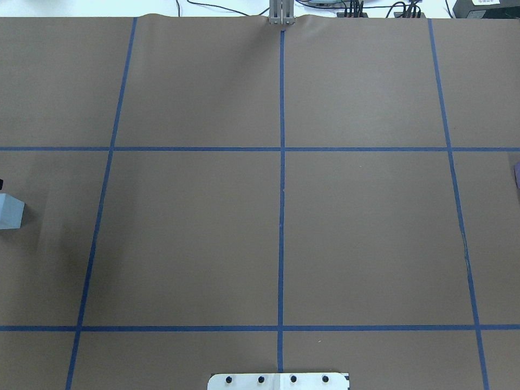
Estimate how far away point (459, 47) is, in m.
1.016
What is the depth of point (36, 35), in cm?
101.9
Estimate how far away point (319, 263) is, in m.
0.804
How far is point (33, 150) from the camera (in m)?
0.891
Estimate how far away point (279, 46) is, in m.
1.013
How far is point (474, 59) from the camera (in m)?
0.997
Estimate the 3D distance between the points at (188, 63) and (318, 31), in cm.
36.1
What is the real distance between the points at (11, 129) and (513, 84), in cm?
126.4
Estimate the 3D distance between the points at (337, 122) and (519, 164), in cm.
42.5
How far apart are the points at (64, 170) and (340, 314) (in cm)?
70.4
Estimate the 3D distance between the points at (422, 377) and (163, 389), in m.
0.500
